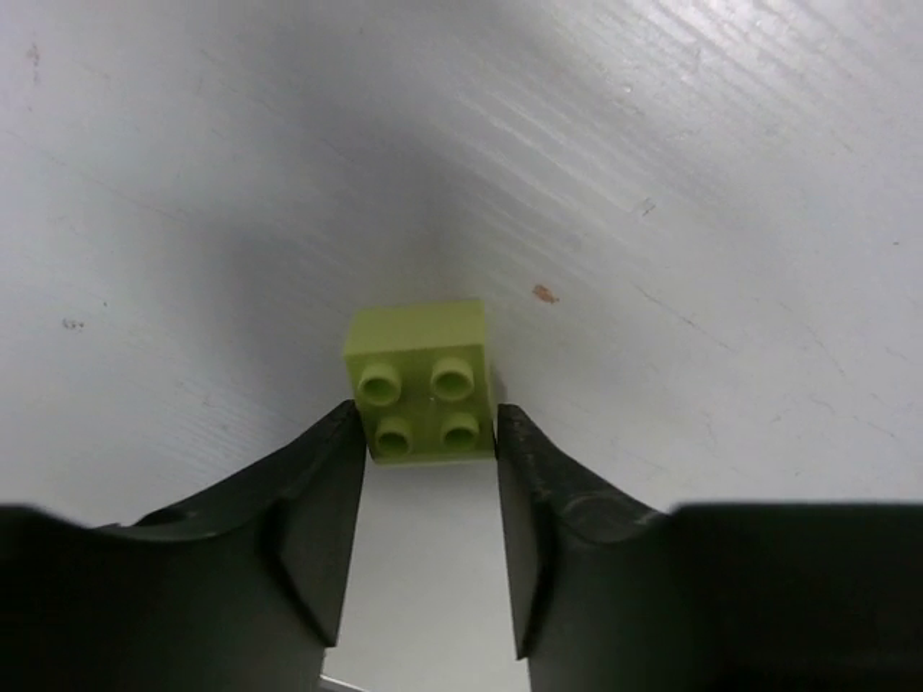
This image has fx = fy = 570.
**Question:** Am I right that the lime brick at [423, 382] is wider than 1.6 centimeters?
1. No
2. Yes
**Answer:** 2. Yes

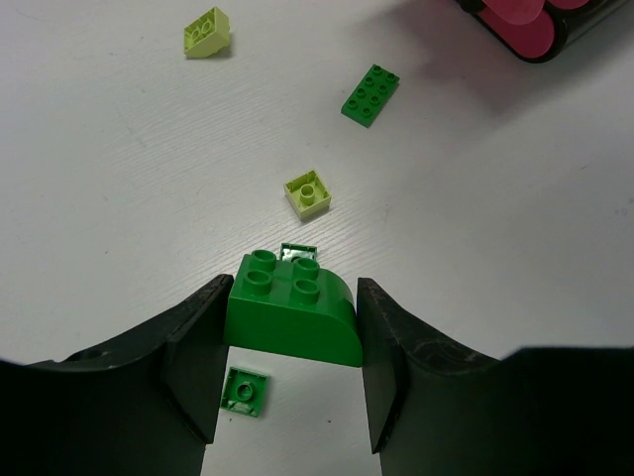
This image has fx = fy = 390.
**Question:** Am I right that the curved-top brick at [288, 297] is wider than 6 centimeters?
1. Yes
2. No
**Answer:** 2. No

